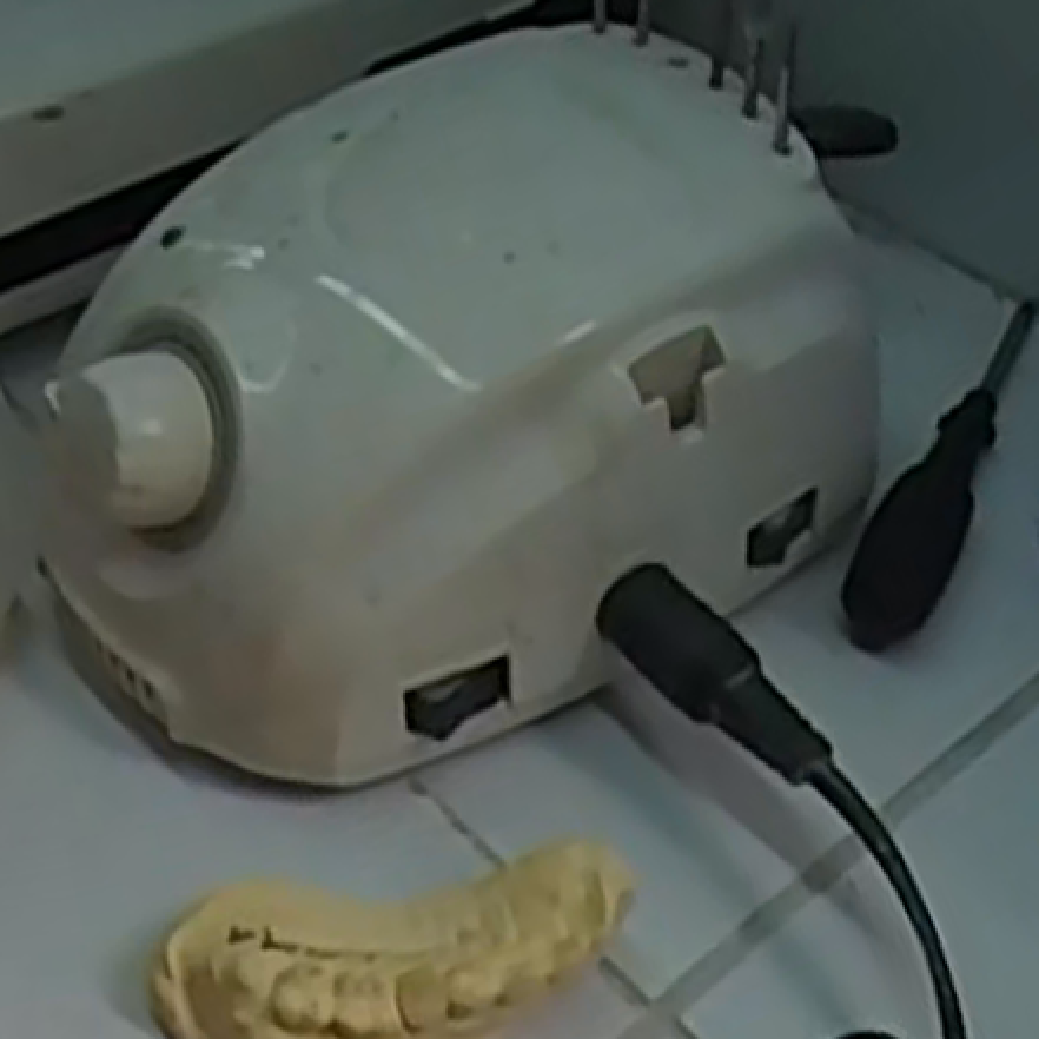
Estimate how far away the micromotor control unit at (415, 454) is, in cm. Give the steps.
Edge pixels: (56, 595), (835, 205)
Actual size ≈ 15.5 cm
Size in pixels = √((835 − 56)² + (595 − 205)²) = 871 px
Focal length ≈ 1830 px
Depth = focal length × actual size / size in pixels = 1830 × 15.5 / 871 = 32.6 cm
